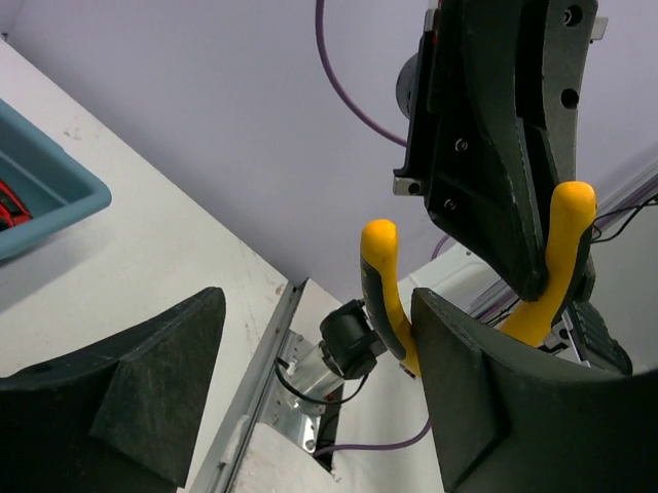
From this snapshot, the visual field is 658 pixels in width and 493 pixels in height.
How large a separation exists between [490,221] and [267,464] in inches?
16.31

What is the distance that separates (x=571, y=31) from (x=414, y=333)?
133 mm

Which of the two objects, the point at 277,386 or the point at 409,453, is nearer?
the point at 277,386

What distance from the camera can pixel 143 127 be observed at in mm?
768

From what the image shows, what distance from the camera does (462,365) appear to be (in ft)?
0.301

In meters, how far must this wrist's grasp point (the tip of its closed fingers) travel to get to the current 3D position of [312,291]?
0.682

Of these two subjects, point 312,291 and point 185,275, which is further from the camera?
point 312,291

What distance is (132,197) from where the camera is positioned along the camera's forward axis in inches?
25.26

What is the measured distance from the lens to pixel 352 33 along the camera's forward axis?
2.176ft

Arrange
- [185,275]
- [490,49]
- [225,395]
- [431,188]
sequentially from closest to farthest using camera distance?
[490,49]
[431,188]
[225,395]
[185,275]

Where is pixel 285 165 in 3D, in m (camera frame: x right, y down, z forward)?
(-0.089, -0.165, 0.770)

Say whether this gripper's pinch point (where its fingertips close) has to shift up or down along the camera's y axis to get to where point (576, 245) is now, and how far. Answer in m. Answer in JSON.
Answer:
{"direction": "up", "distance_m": 0.018}

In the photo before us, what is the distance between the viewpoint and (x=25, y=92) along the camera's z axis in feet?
2.082

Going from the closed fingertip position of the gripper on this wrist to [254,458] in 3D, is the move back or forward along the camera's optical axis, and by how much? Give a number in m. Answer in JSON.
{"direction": "forward", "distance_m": 0.304}

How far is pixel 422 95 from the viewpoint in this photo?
7.55 inches

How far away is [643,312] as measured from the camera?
32.56 inches

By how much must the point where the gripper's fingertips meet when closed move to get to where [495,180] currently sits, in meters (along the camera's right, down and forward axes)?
(0.072, -0.045, 0.012)

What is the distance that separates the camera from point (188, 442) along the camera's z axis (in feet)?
0.379

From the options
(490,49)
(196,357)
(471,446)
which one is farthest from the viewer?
(490,49)

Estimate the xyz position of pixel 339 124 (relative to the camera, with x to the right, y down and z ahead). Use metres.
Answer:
(0.015, -0.232, 0.733)

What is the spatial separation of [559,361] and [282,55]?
0.733 m

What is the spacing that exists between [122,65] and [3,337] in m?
0.565

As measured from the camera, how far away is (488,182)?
0.169m

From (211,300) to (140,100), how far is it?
0.754 meters

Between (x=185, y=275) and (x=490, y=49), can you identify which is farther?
(x=185, y=275)

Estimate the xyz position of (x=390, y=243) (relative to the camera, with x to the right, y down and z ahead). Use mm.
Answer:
(16, -2, 113)

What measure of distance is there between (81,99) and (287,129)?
0.401 metres
